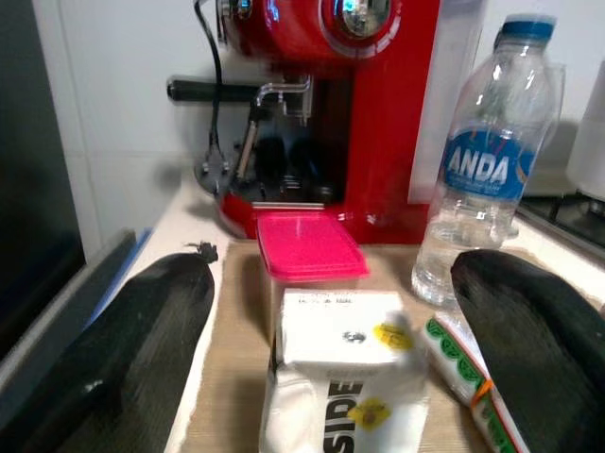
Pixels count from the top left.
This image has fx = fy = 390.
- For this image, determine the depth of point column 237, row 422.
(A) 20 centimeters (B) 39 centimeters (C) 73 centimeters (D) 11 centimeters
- A
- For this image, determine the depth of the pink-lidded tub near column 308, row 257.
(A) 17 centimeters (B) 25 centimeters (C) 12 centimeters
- B
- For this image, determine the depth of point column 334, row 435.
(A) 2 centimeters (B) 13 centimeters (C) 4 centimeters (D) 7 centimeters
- B
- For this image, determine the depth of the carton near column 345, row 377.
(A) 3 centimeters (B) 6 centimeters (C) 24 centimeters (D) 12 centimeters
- D
